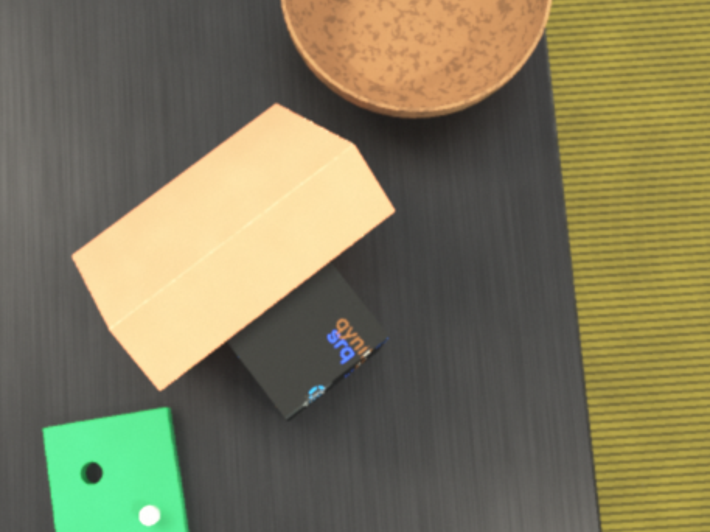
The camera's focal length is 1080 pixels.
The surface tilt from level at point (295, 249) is 35°.
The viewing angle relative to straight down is 10°.
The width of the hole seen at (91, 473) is 1.0 centimeters.
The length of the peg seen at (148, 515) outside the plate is 0.9 centimeters.
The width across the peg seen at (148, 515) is 0.8 centimeters.
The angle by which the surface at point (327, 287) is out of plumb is 90°.
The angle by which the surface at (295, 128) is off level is 55°.
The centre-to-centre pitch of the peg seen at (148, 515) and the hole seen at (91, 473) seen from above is 3.3 centimeters.
